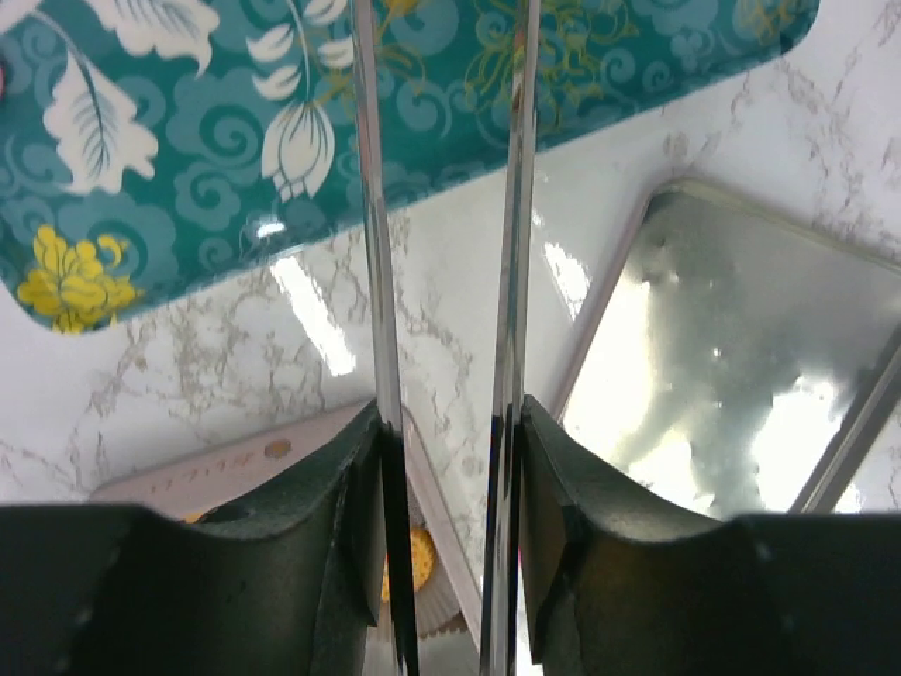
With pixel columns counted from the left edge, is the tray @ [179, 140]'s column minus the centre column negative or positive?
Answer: Negative
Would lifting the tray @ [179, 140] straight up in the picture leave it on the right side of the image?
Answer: No
